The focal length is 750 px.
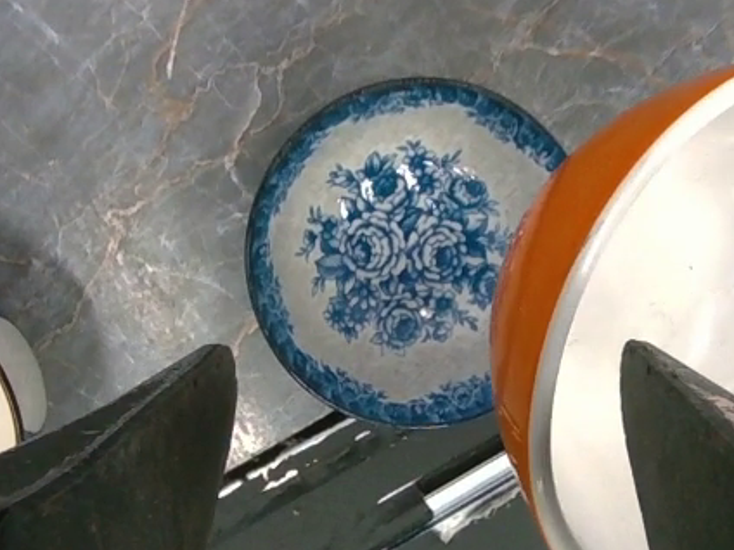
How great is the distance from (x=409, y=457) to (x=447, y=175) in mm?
121

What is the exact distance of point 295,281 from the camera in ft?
0.906

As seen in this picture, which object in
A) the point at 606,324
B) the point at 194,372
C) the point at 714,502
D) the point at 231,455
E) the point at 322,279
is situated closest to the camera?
the point at 714,502

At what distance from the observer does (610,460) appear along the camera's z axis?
0.168 m

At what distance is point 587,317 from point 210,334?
178 millimetres

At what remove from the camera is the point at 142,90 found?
0.289 metres

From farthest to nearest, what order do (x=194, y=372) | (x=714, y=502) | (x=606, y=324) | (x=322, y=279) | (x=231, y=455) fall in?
(x=231, y=455) > (x=322, y=279) > (x=606, y=324) > (x=194, y=372) > (x=714, y=502)

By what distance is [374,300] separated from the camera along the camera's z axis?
0.295 m

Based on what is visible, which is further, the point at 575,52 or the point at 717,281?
the point at 575,52

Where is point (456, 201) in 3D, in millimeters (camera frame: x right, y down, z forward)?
(35, -29, 292)

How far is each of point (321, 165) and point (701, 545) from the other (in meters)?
0.196

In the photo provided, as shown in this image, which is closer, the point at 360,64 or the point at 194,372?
the point at 194,372

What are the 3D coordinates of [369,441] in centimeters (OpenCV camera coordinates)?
(0.2, 7.0, 31.6)

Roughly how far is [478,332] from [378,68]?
0.111m

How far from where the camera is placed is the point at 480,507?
32.2 centimetres

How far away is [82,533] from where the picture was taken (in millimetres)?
87

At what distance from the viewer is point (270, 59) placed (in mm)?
291

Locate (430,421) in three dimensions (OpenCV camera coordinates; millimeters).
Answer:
(22, 51, 259)

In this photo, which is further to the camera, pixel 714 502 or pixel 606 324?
pixel 606 324

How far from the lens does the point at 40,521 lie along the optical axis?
0.078 metres

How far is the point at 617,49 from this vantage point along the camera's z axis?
0.302 meters

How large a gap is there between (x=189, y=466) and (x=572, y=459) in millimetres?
81

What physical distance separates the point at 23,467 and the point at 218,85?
0.222 m
